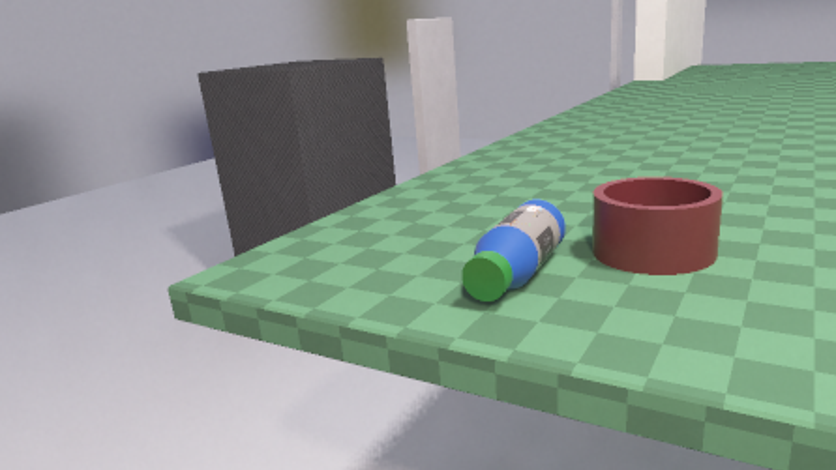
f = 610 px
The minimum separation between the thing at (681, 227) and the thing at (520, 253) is 0.021 m.
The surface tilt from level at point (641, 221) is 90°.
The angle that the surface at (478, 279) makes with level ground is 90°.
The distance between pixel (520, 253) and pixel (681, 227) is 0.114 m.
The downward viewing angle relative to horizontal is 19°.
